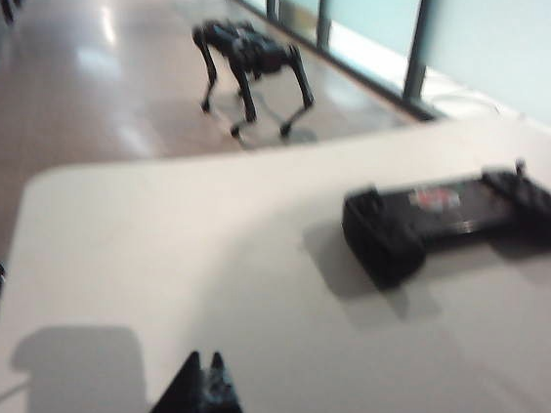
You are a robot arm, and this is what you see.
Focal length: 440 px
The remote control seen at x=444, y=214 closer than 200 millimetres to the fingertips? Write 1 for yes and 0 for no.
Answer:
0
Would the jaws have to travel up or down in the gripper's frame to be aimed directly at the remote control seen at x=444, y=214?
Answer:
down
